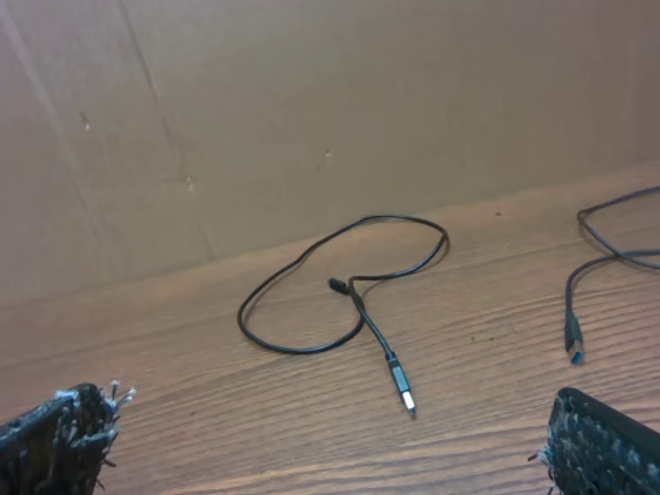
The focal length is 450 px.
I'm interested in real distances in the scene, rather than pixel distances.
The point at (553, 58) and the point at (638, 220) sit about 230 millimeters from each other.
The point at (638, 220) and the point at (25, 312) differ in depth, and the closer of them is the point at (638, 220).
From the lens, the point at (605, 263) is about 420 millimeters away.
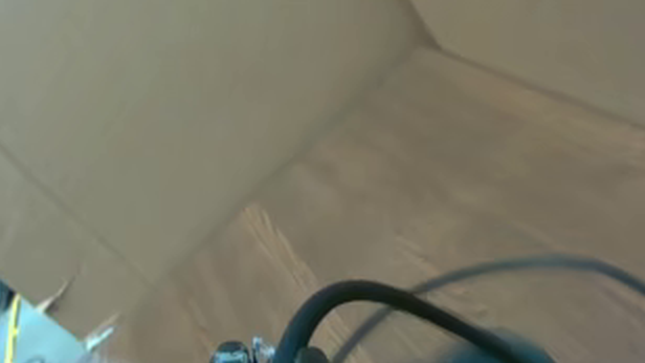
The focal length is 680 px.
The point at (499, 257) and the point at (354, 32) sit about 512 millimeters from each other.
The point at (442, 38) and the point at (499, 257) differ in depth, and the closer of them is the point at (499, 257).
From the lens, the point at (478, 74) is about 981 millimeters away.
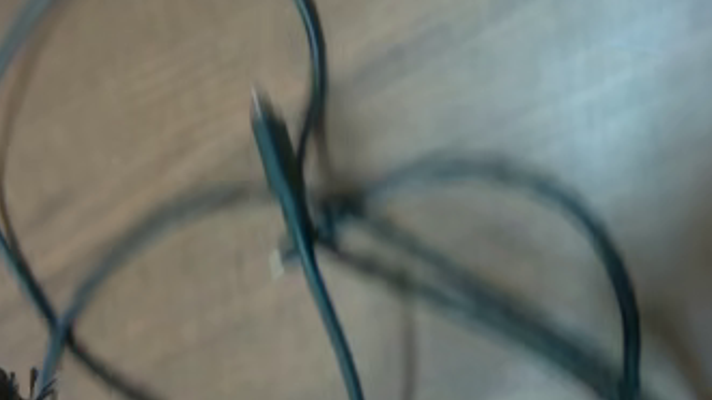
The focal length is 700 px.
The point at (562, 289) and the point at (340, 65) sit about 100 millimeters from each other.
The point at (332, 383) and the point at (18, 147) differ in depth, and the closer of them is the point at (332, 383).
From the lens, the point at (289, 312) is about 247 millimeters away.
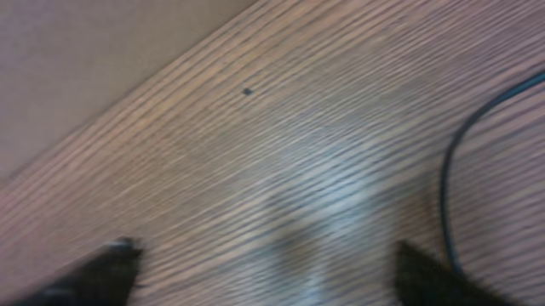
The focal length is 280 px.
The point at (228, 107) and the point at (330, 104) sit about 75 millimeters from each other.
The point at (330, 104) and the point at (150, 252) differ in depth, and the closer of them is the point at (330, 104).
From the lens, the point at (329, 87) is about 182 millimeters away.
